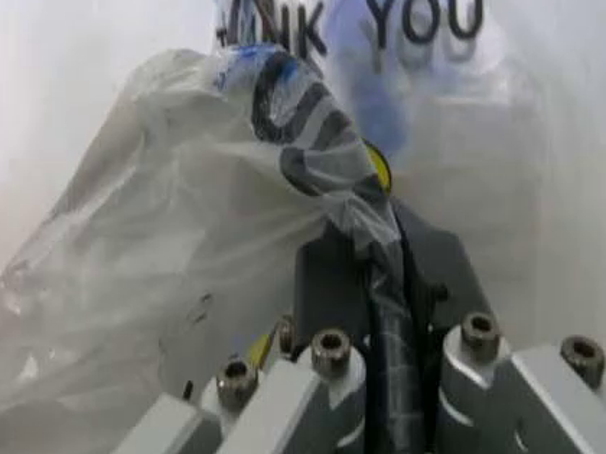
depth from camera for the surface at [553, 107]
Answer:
~33.0 cm.
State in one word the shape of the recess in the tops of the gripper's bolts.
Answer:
Hexagonal
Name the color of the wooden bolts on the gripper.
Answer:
The bolts are metal, dark grey.
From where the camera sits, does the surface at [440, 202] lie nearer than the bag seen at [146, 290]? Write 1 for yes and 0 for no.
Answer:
0
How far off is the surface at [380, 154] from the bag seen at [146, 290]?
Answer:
~21.3 cm.
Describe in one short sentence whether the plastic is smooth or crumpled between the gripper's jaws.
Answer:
The plastic is bunched up and crumpled between the jaws.
